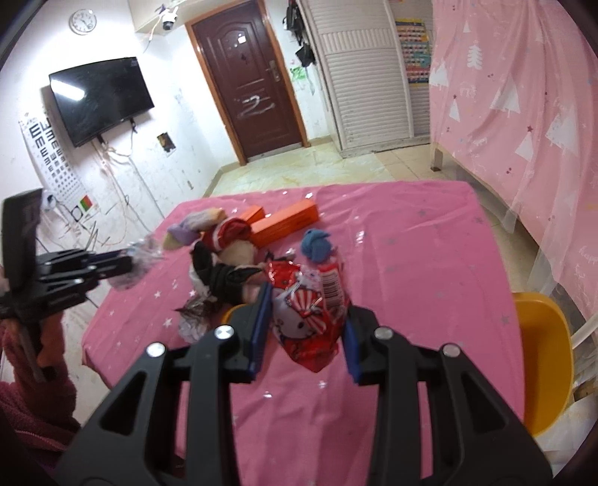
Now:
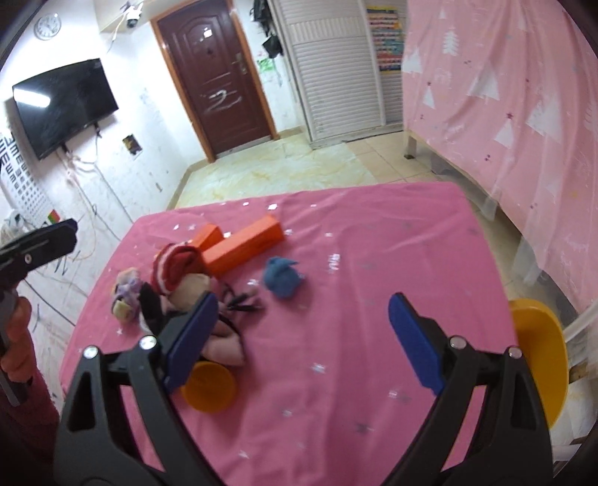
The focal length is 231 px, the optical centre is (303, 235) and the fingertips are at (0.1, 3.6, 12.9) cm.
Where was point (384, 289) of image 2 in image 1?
[401, 260]
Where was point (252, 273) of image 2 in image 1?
[290, 244]
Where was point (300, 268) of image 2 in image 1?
[332, 241]
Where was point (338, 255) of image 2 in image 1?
[364, 232]
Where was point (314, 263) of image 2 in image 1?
[343, 238]
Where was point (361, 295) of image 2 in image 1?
[381, 264]
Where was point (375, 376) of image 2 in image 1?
[391, 325]
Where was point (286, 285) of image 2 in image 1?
[319, 249]
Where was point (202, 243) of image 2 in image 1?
[250, 218]
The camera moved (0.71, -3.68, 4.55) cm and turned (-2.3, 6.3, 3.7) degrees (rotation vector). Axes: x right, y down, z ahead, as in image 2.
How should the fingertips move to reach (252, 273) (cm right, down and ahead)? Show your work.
Same point in image 1: (290, 244)
Lens distortion: small
Without the rotation = (290, 244) rotated by (2.3, -6.3, -3.7) degrees = (265, 236)
Shift in y = 236 − 273 = -37 px
Pixels from centre = 236 − 235 = 1 px
Depth = (focal length × move down − pixels from centre × move ahead) / shift = (231 × (-3.68) − 1 × 4.55) / (-37) = (-850.08 − 4.55) / (-37) = -854.63 / (-37) = 23.1 cm
Right of the camera = (x − centre x) × depth / focal length = (252 − 303) × 23.1 / 231 = -5.1 cm
Down from the camera = (y − centre y) × depth / focal length = (273 − 235) × 23.1 / 231 = 3.8 cm
From the fingertips = (right, down, depth) − fingertips = (-5.1, 3.8, 23.1) − (0.1, 3.6, 12.9) = (-5.2, 0.2, 10.2) cm
Between the fingers? no
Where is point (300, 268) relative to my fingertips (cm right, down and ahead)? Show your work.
Same point in image 1: (332, 241)
Lens distortion: small
Without the rotation = (332, 241) rotated by (2.3, -6.3, -3.7) degrees = (306, 231)
Shift in y = 231 − 268 = -37 px
Pixels from centre = 231 − 235 = -4 px
Depth = (focal length × move down − pixels from centre × move ahead) / shift = (231 × (-3.68) − (-4) × 4.55) / (-37) = (-850.08 − (-18.2)) / (-37) = -831.88 / (-37) = 22.5 cm
Right of the camera = (x − centre x) × depth / focal length = (300 − 303) × 22.5 / 231 = -0.3 cm
Down from the camera = (y − centre y) × depth / focal length = (268 − 235) × 22.5 / 231 = 3.2 cm
From the fingertips = (right, down, depth) − fingertips = (-0.3, 3.2, 22.5) − (0.1, 3.6, 12.9) = (-0.4, -0.4, 9.6) cm
Between the fingers? no
